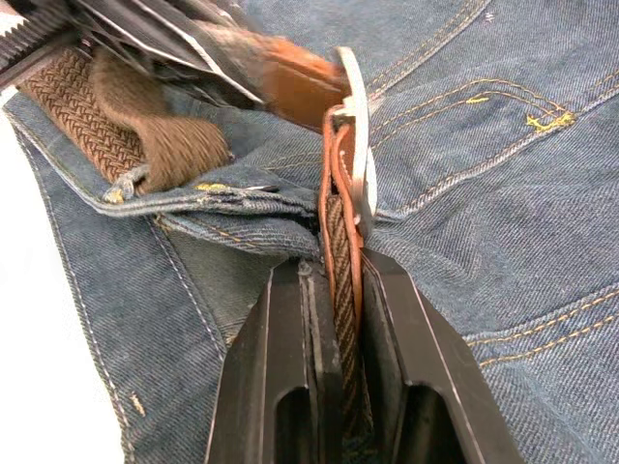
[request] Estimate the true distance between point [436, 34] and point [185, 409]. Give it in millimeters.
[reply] 191
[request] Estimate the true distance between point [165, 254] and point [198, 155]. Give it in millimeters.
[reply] 33
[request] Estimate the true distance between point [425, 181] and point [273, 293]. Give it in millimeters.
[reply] 81
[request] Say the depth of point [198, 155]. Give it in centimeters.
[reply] 12
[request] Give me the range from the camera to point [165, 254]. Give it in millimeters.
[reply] 120
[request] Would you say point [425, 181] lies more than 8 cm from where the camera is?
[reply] yes
